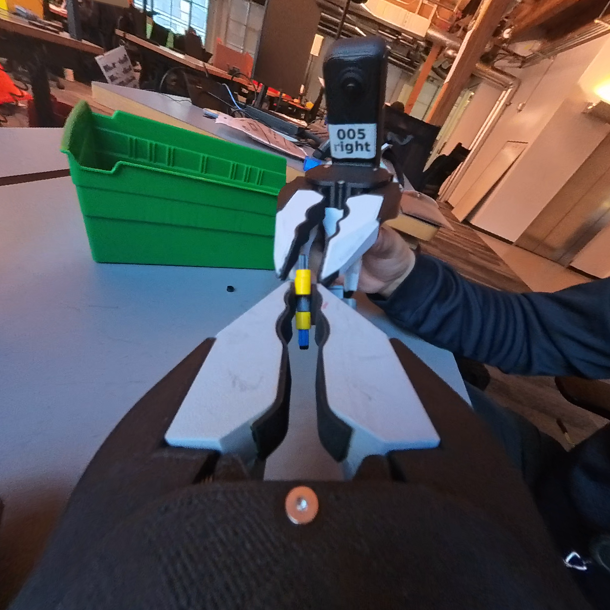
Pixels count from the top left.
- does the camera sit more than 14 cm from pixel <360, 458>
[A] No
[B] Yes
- [A]
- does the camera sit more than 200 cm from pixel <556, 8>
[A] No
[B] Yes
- [B]
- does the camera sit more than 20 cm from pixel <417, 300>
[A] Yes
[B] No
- [A]
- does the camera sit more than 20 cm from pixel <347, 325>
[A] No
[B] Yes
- [A]
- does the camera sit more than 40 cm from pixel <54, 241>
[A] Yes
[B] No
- [B]
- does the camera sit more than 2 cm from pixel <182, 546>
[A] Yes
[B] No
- [A]
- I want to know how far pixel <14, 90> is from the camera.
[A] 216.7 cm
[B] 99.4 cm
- [A]
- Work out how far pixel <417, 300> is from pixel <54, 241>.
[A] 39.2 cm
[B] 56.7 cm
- [A]
